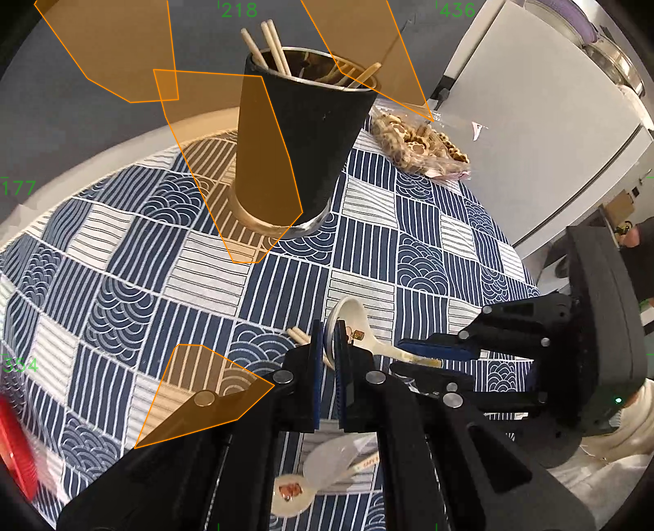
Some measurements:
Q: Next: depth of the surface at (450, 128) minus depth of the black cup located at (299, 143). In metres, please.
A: 0.446
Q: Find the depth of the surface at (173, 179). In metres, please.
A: 0.249
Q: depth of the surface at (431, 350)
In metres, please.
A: 0.158
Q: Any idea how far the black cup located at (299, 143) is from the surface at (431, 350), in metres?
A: 0.173
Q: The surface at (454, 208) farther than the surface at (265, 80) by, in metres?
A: 0.252
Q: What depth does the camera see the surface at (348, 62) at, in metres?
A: 0.172
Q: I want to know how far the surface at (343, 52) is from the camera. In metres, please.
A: 0.317
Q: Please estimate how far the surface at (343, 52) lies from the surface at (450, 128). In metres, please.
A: 0.455
